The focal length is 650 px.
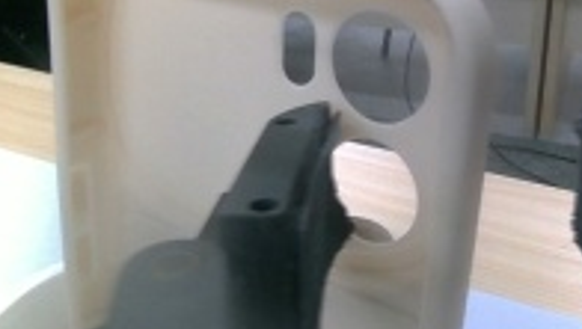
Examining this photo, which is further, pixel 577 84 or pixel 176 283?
pixel 577 84

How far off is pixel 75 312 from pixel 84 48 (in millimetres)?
57

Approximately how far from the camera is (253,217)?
0.232 feet

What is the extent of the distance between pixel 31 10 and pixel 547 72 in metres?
1.145

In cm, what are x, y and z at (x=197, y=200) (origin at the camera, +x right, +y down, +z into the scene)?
(-1.7, 0.7, 12.9)

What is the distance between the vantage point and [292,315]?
7.5 centimetres

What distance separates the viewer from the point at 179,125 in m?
0.125

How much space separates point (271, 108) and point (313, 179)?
0.105 ft

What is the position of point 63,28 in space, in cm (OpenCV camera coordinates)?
(-4.0, -2.5, 12.2)

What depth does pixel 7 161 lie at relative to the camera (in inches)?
14.43

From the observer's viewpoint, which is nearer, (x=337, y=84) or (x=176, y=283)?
(x=176, y=283)

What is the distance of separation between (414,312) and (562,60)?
1.370m

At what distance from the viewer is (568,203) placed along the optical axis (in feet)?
1.017

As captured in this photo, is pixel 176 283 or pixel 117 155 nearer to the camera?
pixel 176 283

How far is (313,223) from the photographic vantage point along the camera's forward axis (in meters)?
0.076

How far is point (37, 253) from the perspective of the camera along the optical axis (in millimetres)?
302

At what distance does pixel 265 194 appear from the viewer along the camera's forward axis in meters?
0.074

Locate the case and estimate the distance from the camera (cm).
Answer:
(173, 57), 12.0 cm
